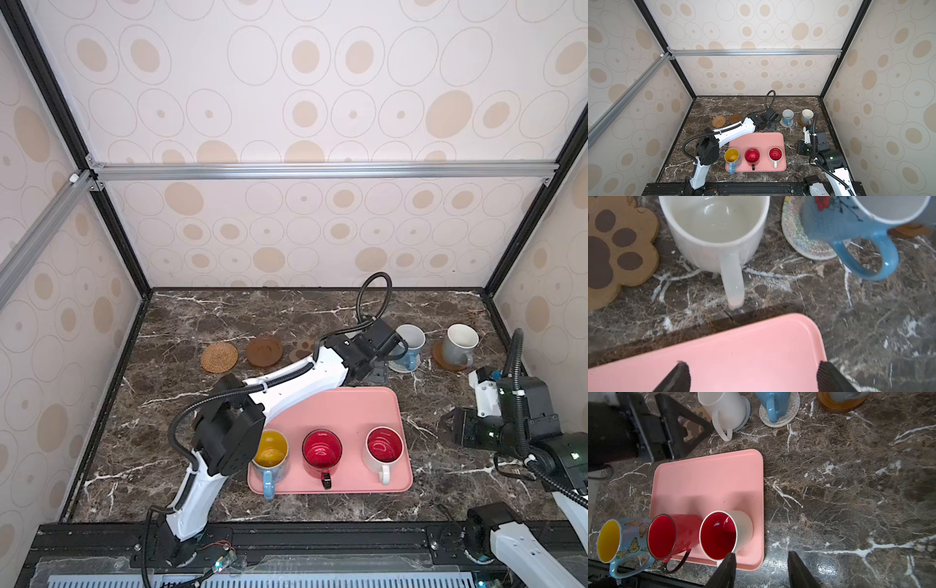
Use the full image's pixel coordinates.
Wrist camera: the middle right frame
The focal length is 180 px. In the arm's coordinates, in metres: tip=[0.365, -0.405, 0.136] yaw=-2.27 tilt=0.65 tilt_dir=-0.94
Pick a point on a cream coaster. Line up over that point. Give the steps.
Cream coaster: pixel (791, 222)
Where the gripper would land: (733, 337)
Error right in the image ≈ 0.073 m
Error up in the image ≈ 0.132 m
Image right, in the arm's axes = (cos(yaw), sin(yaw)) = (cos(-2.27), sin(-2.27)) = (-0.644, -0.765)
Image up, in the arm's axes = (-sin(yaw), cos(yaw)) = (0.765, -0.644)
Move = error right × image right + error up × image up = 0.073 × (-0.644, -0.765) + 0.132 × (0.765, -0.644) = (0.054, -0.141) m
Target = tip + move = (0.365, -0.405) + (0.054, -0.141) = (0.419, -0.546) m
Length of the move = √(0.054² + (-0.141)²) = 0.151 m
Lined up before the move (within 0.02 m)? 0.151 ≥ 0.02, so no
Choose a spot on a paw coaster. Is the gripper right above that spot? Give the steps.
Paw coaster: pixel (594, 247)
Where the gripper would land: (733, 337)
Error right in the image ≈ -0.152 m
Error up in the image ≈ 0.092 m
Image right, in the arm's axes = (cos(yaw), sin(yaw)) = (cos(-2.27), sin(-2.27)) = (-0.644, -0.765)
Image up, in the arm's axes = (-sin(yaw), cos(yaw)) = (0.765, -0.644)
Move = error right × image right + error up × image up = -0.152 × (-0.644, -0.765) + 0.092 × (0.765, -0.644) = (0.168, 0.057) m
Target = tip + move = (0.365, -0.405) + (0.168, 0.057) = (0.533, -0.348) m
Length of the move = √(0.168² + 0.057²) = 0.177 m
Lined up (within 0.02 m)? 0.177 ≥ 0.02, so no
